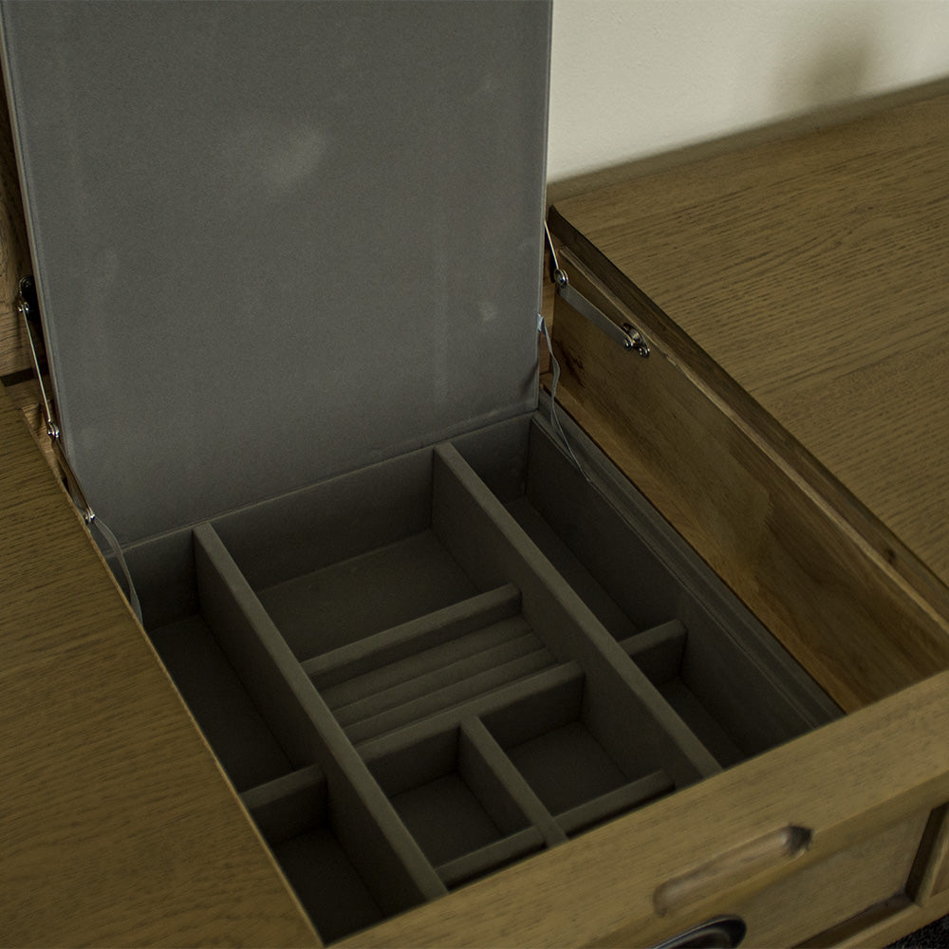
1. How far from the camera would you say the small square compartment at (578, 755) is? (Unit: centimetres) No need to be exact. Number only.
95
2. Distance of the tray divider at (311, 731) from the lens? (Unit: centimetres) No need to be exact. Number only.
89
3. What's the as-the-crow-flies distance from the tray divider at (311, 731) to the small square compartment at (578, 755)? (Unit: centimetres) No need to be exact. Number only.
15
4. What distance is the felt-lined tray from the camera at? (Unit: centimetres) No need to be exact. Number only.
98
